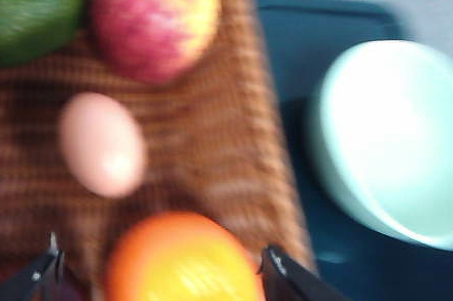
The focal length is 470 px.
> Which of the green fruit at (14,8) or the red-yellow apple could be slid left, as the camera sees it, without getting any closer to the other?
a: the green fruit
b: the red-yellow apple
a
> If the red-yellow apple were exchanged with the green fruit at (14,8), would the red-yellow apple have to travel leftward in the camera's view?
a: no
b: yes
b
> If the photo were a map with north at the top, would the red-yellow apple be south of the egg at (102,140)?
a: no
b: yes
a
